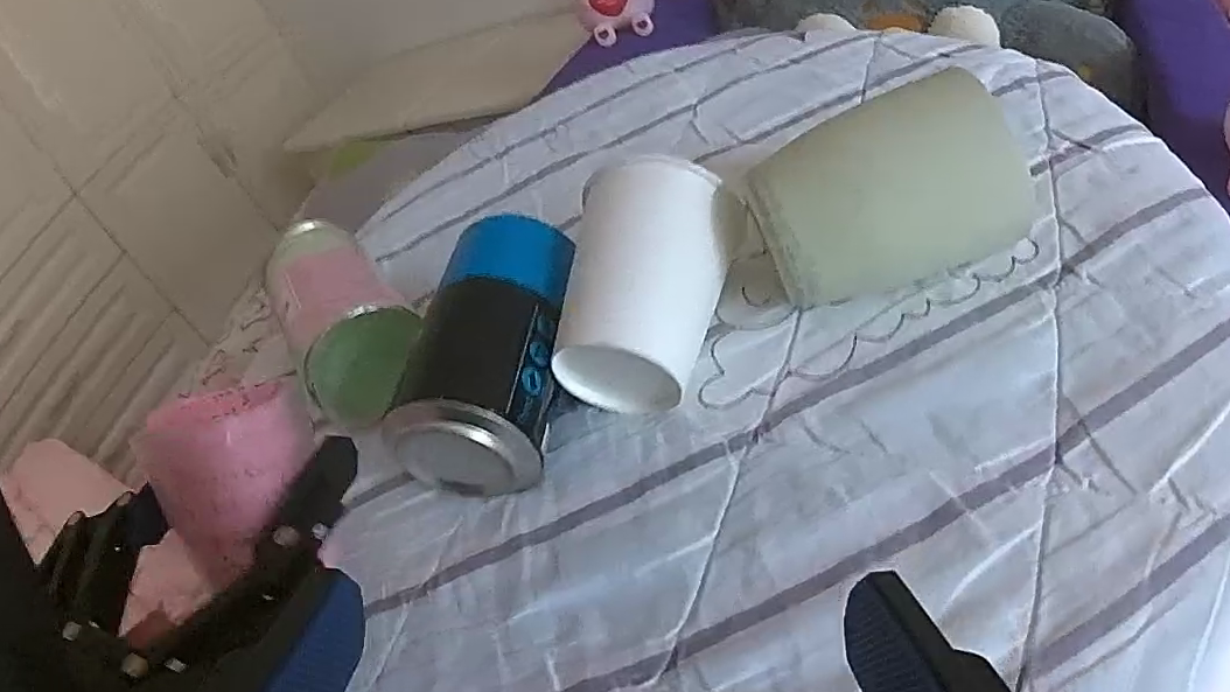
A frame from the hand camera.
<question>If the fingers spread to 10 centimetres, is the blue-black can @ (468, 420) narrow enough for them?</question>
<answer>Yes.</answer>
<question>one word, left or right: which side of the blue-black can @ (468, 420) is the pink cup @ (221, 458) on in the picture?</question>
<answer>Left.</answer>
